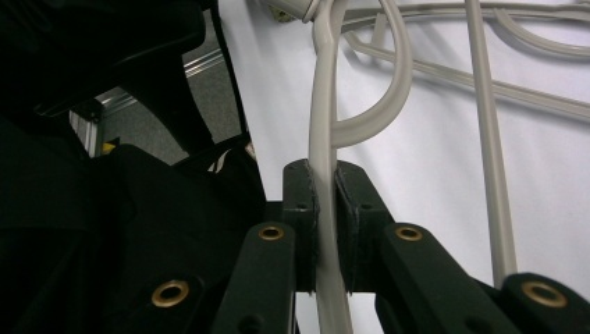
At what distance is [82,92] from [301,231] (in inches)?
16.98

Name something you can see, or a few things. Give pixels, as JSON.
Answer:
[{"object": "hanger", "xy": [322, 160]}]

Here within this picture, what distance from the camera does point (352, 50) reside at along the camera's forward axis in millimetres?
307

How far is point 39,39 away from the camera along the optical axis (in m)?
0.301

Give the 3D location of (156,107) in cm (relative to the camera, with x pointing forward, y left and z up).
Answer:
(47.6, 21.8, 9.3)

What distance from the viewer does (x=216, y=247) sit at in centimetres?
29.2

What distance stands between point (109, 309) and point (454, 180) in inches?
11.54

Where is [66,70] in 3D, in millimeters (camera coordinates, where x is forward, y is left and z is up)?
(345, 262, 111)

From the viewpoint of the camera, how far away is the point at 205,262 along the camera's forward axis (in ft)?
0.911

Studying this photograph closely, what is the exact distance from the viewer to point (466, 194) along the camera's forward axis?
0.217m

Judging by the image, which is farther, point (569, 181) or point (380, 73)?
point (380, 73)

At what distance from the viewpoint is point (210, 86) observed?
1323 mm

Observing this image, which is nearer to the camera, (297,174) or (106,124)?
(297,174)

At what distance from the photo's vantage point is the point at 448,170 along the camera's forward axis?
0.228 metres

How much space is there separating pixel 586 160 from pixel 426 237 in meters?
0.217

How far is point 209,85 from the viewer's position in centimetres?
132.9

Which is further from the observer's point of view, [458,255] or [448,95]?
[448,95]

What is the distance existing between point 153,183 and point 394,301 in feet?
1.015
